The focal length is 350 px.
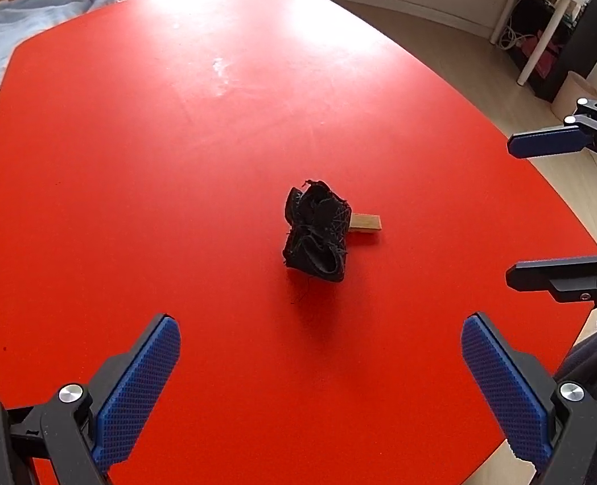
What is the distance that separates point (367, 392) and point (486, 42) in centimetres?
216.8

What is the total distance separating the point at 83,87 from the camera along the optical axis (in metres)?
0.307

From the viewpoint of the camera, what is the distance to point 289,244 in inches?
8.27

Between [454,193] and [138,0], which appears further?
[138,0]

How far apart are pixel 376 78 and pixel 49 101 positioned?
37.2 centimetres

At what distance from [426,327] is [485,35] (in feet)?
7.076

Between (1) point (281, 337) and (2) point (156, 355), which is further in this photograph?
(1) point (281, 337)

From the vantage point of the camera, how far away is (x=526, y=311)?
22.5cm

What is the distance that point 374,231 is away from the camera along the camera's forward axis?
24.5 cm

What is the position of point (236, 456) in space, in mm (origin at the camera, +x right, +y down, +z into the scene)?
(-36, 117, 165)

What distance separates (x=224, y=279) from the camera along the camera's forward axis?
0.219 metres

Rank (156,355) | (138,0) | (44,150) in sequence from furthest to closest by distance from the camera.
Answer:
(138,0), (44,150), (156,355)

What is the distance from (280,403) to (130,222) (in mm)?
158

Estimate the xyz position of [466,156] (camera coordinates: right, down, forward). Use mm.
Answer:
(162, -82, 305)

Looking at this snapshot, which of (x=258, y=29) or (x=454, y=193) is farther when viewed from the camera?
(x=258, y=29)

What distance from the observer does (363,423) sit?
18.0 centimetres

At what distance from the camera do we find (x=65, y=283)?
201 mm

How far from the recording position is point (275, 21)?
1.341ft

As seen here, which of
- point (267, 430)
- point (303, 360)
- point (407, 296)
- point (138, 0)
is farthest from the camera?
point (138, 0)

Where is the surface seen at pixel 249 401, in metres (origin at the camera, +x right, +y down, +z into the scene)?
(-0.028, 0.090, 0.182)

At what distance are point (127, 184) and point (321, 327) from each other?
0.589ft

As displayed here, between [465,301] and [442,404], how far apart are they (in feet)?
0.249

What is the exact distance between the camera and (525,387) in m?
0.069
